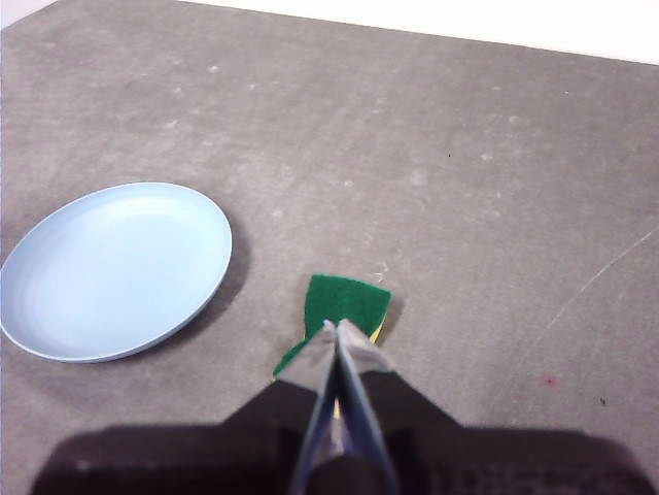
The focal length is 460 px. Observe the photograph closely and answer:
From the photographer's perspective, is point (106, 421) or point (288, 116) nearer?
point (106, 421)

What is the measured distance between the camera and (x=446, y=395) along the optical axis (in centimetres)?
34.2

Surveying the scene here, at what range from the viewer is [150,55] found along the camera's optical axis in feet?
2.336

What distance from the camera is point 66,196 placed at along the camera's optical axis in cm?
50.4

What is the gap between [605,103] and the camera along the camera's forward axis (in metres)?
0.580

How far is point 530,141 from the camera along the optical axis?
0.535m

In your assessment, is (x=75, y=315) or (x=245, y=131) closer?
(x=75, y=315)

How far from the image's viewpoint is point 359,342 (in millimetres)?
117

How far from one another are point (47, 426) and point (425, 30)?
698 mm

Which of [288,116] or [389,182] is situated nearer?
[389,182]

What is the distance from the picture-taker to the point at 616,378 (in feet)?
1.130

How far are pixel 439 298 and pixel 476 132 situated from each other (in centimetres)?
24.8

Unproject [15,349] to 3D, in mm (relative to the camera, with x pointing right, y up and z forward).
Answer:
(-264, -84, 381)

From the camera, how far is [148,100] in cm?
62.5

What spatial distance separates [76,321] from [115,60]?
47.7 cm

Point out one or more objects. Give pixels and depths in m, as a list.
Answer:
- thin curved scratch (600,272): 0.409 m

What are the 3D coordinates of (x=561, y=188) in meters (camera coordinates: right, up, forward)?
(0.231, 0.060, 0.482)

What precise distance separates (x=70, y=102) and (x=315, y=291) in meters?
0.487
